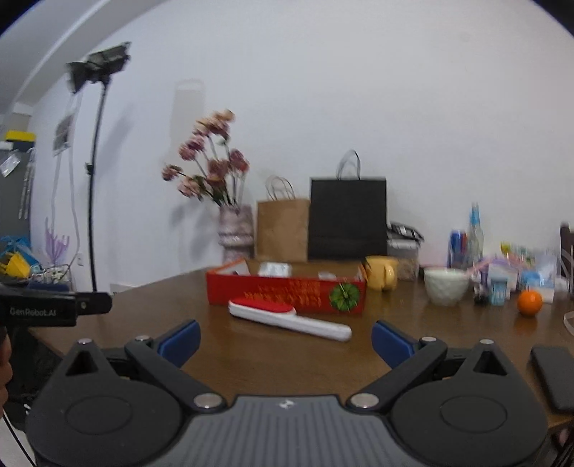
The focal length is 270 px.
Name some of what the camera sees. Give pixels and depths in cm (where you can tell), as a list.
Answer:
- brown table (252,363): 32.1 cm
- dark phone (553,373)
- yellow mug (381,276): 69.1 cm
- white bowl (447,285): 51.8 cm
- low red box (287,293): 51.9 cm

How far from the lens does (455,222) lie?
830 millimetres

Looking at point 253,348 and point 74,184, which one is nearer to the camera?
point 253,348

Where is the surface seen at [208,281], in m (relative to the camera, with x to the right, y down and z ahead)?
(-0.171, 0.048, 0.553)

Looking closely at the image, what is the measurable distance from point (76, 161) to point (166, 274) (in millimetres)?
1222

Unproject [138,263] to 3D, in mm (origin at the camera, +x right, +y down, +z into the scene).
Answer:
(-793, 26, 1259)

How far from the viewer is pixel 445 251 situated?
33.67 inches

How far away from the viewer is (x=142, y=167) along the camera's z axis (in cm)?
118.5

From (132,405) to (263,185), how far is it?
3.352ft

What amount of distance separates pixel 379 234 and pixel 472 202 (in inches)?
16.28

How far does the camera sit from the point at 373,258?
76.4cm

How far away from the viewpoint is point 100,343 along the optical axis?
1.080ft

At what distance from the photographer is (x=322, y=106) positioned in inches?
35.81

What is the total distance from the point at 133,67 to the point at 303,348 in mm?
1853

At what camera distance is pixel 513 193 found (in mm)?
733

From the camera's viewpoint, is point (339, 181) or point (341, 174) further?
point (341, 174)

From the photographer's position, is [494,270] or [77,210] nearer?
[494,270]

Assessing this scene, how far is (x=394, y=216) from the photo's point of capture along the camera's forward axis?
89.5cm
